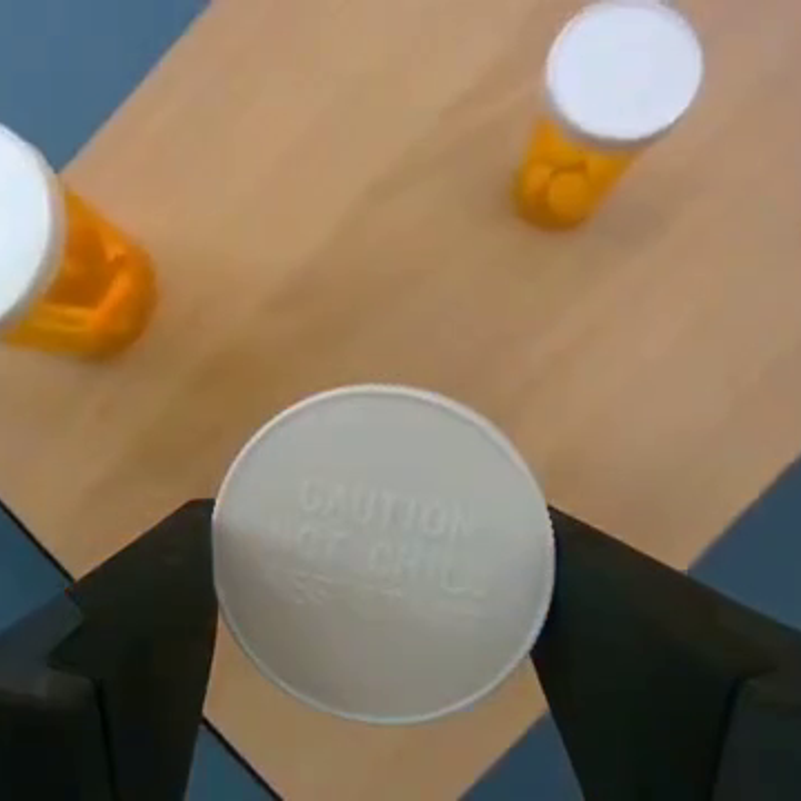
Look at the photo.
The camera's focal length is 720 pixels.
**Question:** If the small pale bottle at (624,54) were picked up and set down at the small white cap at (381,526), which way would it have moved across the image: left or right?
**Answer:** left

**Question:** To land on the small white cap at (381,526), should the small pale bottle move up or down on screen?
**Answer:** down

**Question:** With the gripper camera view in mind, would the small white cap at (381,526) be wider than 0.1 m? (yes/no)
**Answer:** no

